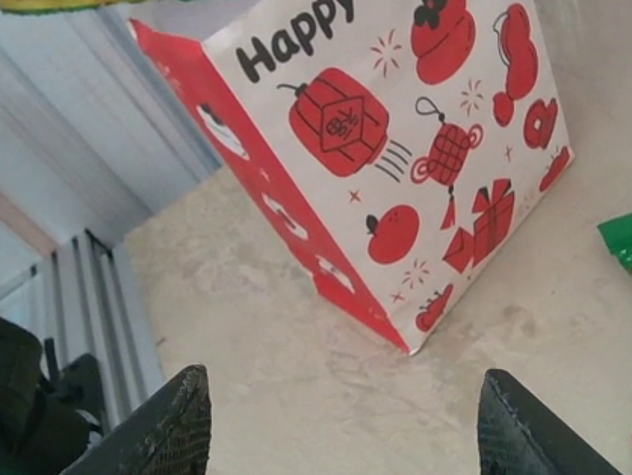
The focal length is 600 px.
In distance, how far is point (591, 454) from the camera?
0.070 m

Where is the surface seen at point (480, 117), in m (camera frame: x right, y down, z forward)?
(0.102, -0.075, 0.363)

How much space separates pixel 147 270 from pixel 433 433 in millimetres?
365

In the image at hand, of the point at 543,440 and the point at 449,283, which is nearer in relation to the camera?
the point at 543,440

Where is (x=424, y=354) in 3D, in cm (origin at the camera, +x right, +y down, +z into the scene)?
(7.6, 8.1, 41.7)

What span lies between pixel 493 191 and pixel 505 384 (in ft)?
1.084

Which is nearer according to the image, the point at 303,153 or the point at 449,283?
the point at 303,153

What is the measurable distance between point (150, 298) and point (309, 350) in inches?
8.14

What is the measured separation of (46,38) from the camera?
2.017ft

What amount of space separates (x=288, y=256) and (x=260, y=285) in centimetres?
3.6

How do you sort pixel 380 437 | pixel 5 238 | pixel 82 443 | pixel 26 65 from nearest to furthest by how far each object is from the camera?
pixel 380 437
pixel 82 443
pixel 26 65
pixel 5 238

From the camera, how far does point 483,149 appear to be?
1.227ft

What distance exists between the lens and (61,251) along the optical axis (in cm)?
73.5

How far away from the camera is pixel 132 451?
0.073 meters

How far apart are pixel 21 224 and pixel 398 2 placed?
0.581m

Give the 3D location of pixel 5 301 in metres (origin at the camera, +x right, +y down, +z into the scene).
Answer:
(-0.364, 0.074, 0.718)

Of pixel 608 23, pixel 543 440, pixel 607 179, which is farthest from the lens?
pixel 608 23

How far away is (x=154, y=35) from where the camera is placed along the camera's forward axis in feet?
0.958

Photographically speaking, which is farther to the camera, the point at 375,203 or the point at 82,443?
the point at 82,443

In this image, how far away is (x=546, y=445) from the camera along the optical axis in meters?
0.072

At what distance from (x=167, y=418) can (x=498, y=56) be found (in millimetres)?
331

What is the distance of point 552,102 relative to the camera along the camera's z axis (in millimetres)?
407

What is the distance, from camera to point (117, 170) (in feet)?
2.368
